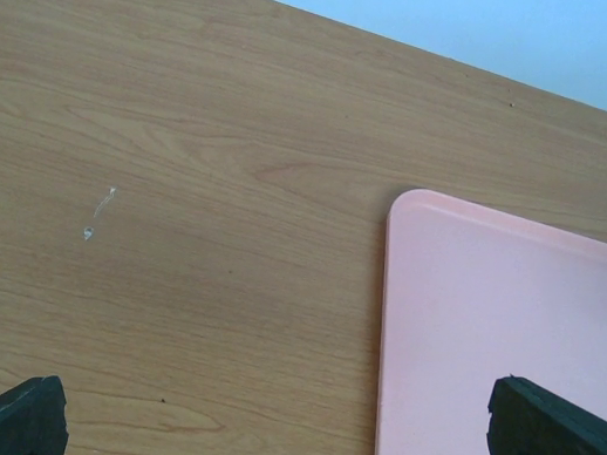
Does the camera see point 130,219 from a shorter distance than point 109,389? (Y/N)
N.
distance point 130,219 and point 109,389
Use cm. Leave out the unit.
10.1
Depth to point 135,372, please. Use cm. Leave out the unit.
22.8
